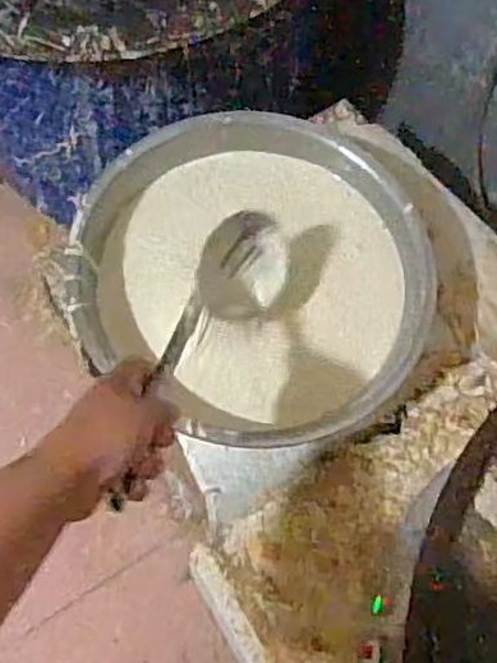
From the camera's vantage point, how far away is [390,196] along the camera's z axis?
0.84m

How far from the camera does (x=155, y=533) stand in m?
1.32

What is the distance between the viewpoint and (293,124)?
0.90 m

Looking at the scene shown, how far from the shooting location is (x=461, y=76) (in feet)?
3.46

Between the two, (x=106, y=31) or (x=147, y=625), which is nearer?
(x=106, y=31)

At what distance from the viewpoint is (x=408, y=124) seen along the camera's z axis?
1.20m

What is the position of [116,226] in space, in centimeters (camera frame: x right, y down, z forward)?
(-14.8, -11.9, 84.8)

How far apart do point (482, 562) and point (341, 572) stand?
11.62 inches

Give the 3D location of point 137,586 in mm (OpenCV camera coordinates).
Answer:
(-180, 405, 1307)

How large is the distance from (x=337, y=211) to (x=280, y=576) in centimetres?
39.7

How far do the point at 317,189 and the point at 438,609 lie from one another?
0.51 m

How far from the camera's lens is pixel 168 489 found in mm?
1327

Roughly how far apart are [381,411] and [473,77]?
0.51m

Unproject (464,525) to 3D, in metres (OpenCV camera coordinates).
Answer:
(0.142, 0.125, 0.525)

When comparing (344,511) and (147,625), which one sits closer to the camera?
(344,511)

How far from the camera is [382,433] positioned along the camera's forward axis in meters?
0.85

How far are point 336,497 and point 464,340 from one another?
23.9cm

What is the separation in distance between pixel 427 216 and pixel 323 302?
0.20m

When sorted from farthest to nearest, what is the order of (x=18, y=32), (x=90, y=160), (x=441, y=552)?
1. (x=90, y=160)
2. (x=18, y=32)
3. (x=441, y=552)

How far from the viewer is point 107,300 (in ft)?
2.73

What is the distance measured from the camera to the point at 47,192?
1.18 metres

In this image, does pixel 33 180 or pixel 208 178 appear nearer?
pixel 208 178

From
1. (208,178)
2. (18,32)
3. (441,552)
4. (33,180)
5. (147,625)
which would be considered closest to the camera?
(441,552)
